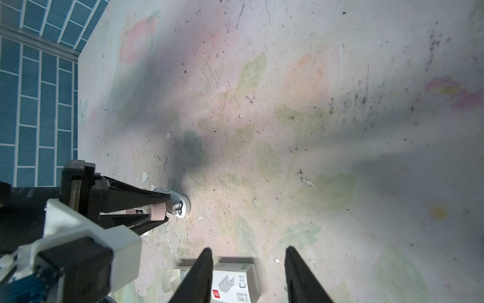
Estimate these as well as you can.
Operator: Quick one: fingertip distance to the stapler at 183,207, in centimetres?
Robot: About 16.5 centimetres.
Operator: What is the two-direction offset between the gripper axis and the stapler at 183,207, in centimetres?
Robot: Left: 8.4 centimetres / down: 7.5 centimetres.
